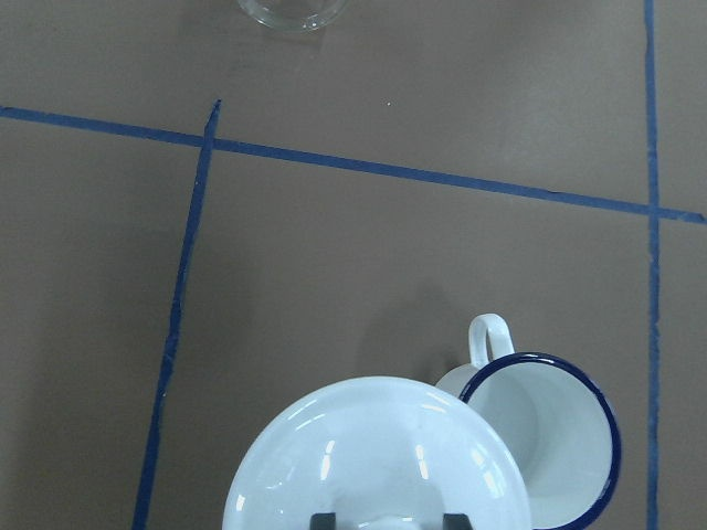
[request] What's the camera's distance to the spot at 401,244? In m, please. Just the number.
[reply] 0.43
[request] Check whether the distance from the camera to the spot at 283,245 exceeds 0.3 m.
[reply] yes
[request] what is distance of the spot at 294,127 to the camera
In m, please. Just the number.
[reply] 0.44
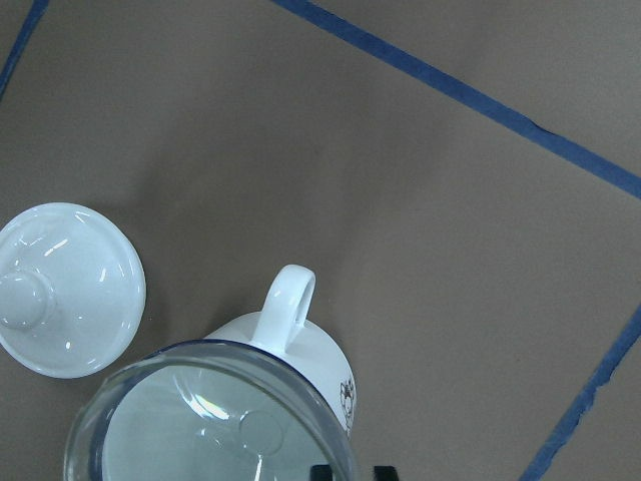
[request] What's the camera's distance to the spot at 612,223? In m, please. Just the number.
[reply] 0.24
[request] Check whether the distance from the camera to the spot at 133,223 exceeds 0.45 m.
[reply] no
[request] what is distance of the spot at 541,396 to the camera
In m, please. Just the number.
[reply] 0.25
